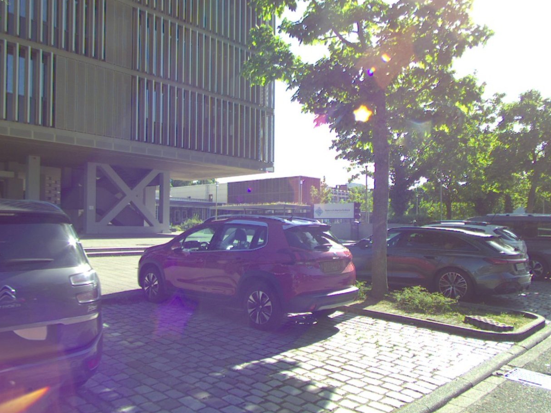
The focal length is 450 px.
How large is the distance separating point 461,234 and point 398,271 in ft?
4.63

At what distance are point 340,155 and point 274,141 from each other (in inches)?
191

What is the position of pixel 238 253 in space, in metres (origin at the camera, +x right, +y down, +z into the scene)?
(-0.56, 0.66, 6.56)

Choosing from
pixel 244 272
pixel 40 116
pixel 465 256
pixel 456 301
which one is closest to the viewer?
pixel 244 272

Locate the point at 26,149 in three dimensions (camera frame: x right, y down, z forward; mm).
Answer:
(-13842, -3064, 23441)

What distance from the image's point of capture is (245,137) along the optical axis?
3077cm

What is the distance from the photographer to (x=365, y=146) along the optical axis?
10.2 meters

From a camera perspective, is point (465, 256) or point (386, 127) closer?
point (386, 127)

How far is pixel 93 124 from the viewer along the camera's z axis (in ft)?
72.4

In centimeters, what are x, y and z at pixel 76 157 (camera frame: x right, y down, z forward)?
(-1232, -294, 2658)

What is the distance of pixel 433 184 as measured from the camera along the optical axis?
37.3m

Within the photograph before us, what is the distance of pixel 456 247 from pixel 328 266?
425 cm

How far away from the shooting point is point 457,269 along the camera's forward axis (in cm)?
1045

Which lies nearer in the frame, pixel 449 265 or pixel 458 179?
pixel 449 265

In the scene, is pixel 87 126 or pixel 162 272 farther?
pixel 87 126

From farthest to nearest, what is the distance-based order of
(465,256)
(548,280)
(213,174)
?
(213,174) → (548,280) → (465,256)

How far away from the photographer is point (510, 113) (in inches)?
626

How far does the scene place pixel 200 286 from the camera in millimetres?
6976

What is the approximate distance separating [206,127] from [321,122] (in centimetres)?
2074

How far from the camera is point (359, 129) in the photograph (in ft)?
29.3

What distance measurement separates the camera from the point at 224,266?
6657 mm

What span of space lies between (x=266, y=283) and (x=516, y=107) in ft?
40.8

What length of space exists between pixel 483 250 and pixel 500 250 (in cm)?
29
